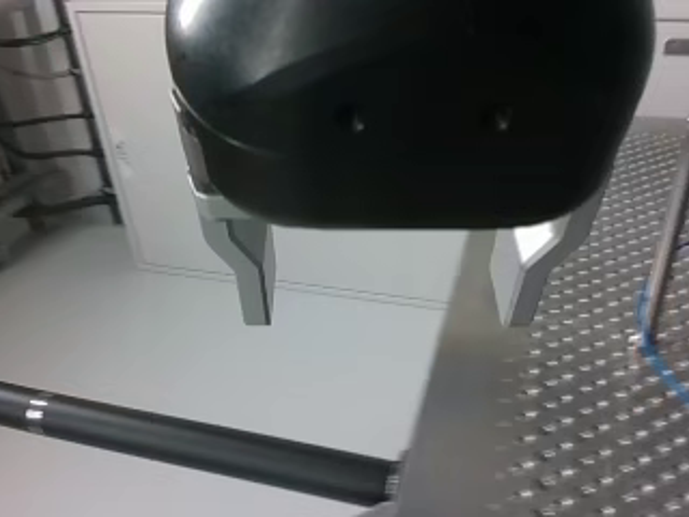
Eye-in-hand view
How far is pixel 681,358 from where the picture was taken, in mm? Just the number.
427
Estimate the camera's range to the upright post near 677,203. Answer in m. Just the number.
0.385
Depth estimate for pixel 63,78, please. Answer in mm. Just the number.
1858
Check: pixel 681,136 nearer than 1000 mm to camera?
Yes
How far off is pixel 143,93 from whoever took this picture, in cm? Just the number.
156.1
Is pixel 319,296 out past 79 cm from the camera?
Yes
